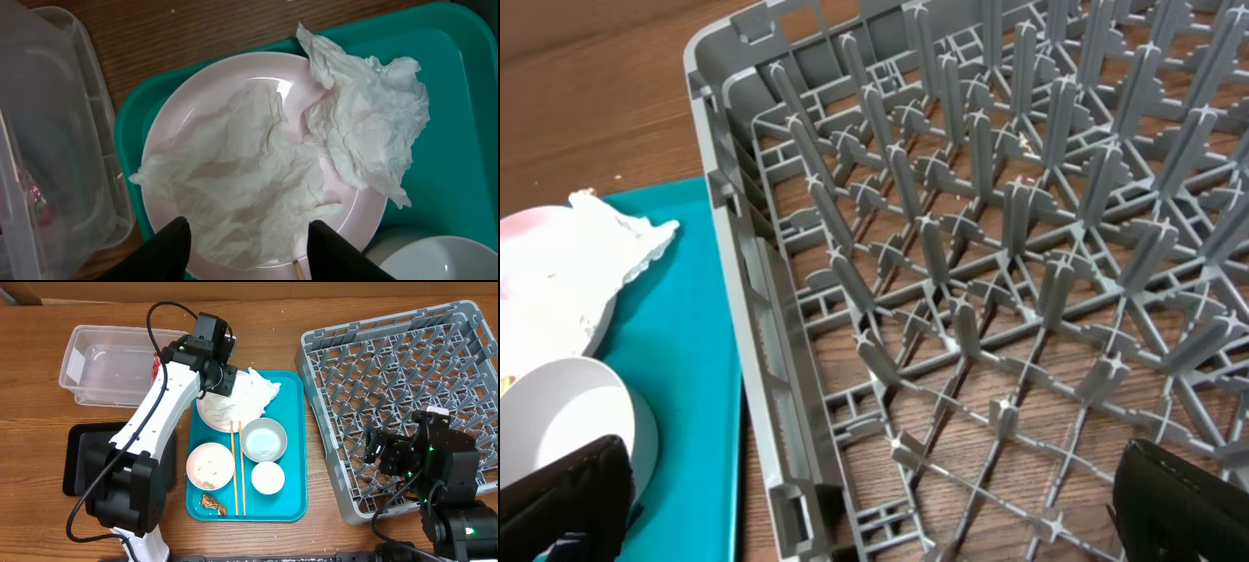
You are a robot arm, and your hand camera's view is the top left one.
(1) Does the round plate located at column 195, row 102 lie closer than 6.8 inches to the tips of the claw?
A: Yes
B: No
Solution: A
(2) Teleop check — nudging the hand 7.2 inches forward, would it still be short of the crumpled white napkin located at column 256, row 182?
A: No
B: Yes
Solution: A
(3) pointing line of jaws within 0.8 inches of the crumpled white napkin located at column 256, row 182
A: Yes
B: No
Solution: B
